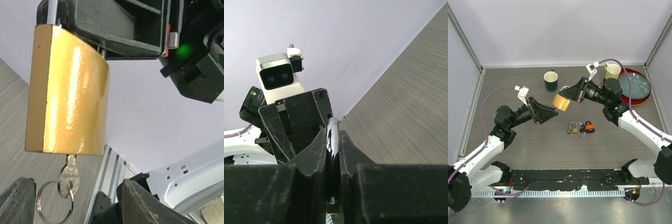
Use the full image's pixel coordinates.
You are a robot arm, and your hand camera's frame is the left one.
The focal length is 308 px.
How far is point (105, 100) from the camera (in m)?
0.162
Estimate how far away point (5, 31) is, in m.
0.759
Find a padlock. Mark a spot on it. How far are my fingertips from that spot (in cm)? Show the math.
Where the fingertips would meet: at (78, 184), depth ≈ 14.9 cm
Padlock: at (67, 91), depth ≈ 12.4 cm
Ahead = object depth - fingertip depth = 12.4 - 14.9 = -2.5 cm
Right of the fingertips ≈ -0.4 cm
Down from the fingertips ≈ -4.1 cm
Distance = √(ahead² + right² + down²) = √((-2.5)² + (-0.4)² + (-4.1)²) = 4.8 cm
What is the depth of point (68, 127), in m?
0.126
